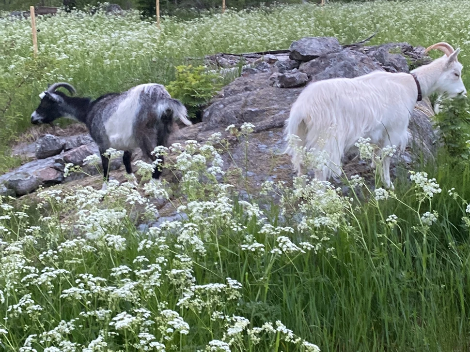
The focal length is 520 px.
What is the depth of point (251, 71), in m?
9.188
